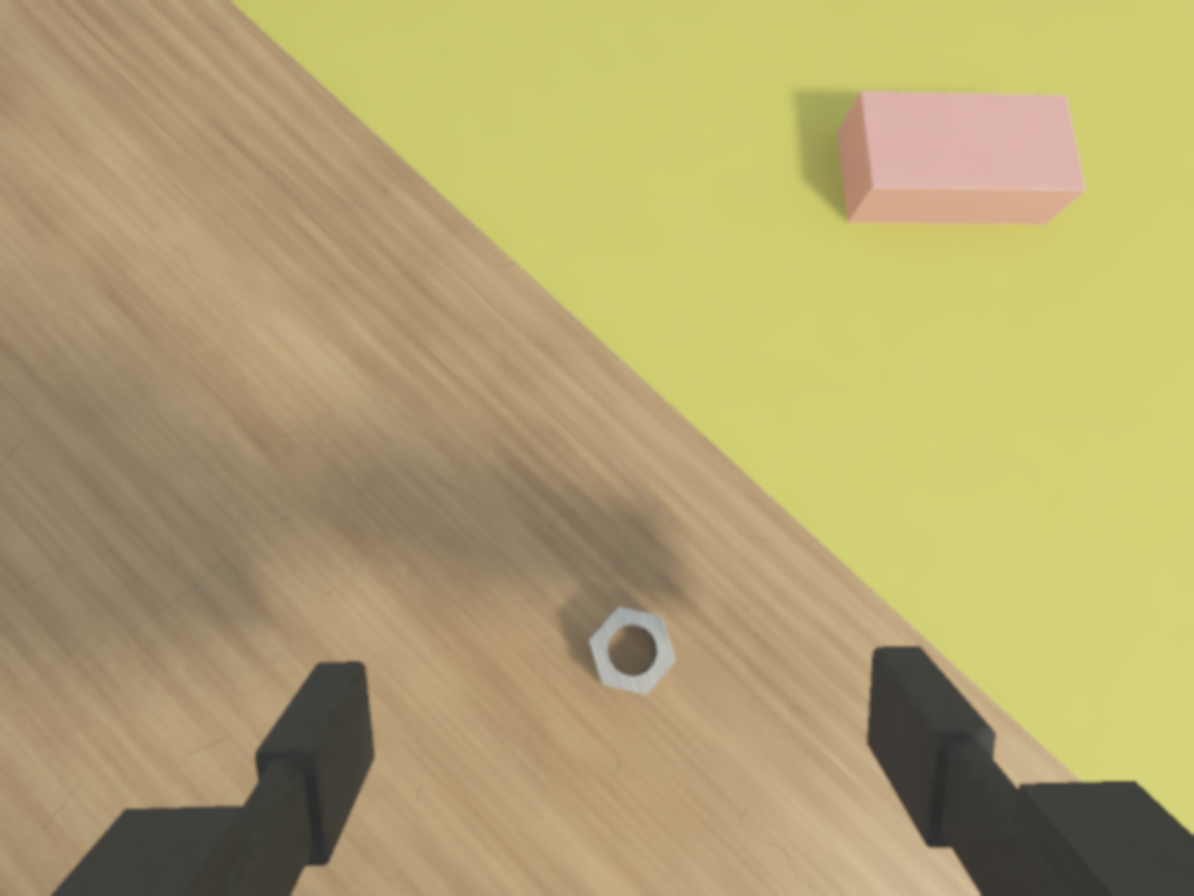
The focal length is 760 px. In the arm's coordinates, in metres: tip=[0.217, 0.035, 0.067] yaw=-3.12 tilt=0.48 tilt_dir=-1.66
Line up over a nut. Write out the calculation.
Nut: pixel (657, 658)
Where the gripper would land: (604, 689)
Offset right in the image ≈ 0.012 m
Offset up in the image ≈ 0.008 m
Image right, in the arm's axes = (cos(yaw), sin(yaw)) = (cos(-3.12), sin(-3.12)) = (-1.000, -0.022)
Image up, in the arm's axes = (-sin(yaw), cos(yaw)) = (0.022, -1.000)
Move = offset right × image right + offset up × image up = 0.012 × (-1.000, -0.022) + 0.008 × (0.022, -1.000) = (-0.012, -0.008) m
Target = tip + move = (0.217, 0.035) + (-0.012, -0.008) = (0.205, 0.027) m
Length of the move = √((-0.012)² + (-0.008)²) = 0.014 m
Lined up already (within 0.02 m)? 0.014 < 0.02, so yes
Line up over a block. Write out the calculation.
Block: pixel (957, 157)
Where the gripper would land: (604, 689)
Offset right in the image ≈ 0.106 m
Offset up in the image ≈ 0.146 m
Image right, in the arm's axes = (cos(yaw), sin(yaw)) = (cos(-3.12), sin(-3.12)) = (-1.000, -0.022)
Image up, in the arm's axes = (-sin(yaw), cos(yaw)) = (0.022, -1.000)
Move = offset right × image right + offset up × image up = 0.106 × (-1.000, -0.022) + 0.146 × (0.022, -1.000) = (-0.103, -0.148) m
Target = tip + move = (0.217, 0.035) + (-0.103, -0.148) = (0.114, -0.113) m
Length of the move = √((-0.103)² + (-0.148)²) = 0.180 m
Lined up already (within 0.02 m)? 0.180 ≥ 0.02, so no
